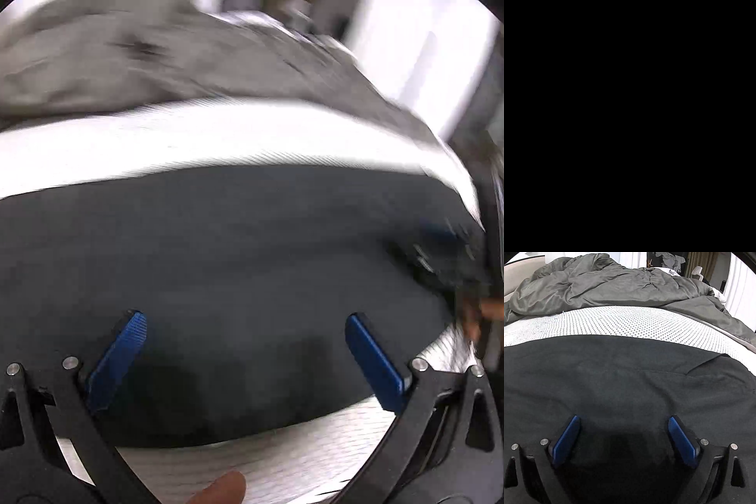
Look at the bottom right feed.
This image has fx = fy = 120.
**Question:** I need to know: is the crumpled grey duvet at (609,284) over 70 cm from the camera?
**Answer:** no

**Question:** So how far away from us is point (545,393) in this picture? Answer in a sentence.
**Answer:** Point (545,393) sits about 13.0 cm away.

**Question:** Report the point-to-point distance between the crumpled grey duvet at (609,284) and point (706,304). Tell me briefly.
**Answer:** Somewhere around 40.9 cm.

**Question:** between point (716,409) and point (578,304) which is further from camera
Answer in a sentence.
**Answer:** Point (578,304) sits farther back.

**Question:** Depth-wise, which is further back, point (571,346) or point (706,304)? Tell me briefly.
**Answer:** Farther: point (706,304)

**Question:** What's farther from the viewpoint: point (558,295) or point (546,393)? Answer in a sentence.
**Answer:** Point (558,295) lies farther out.

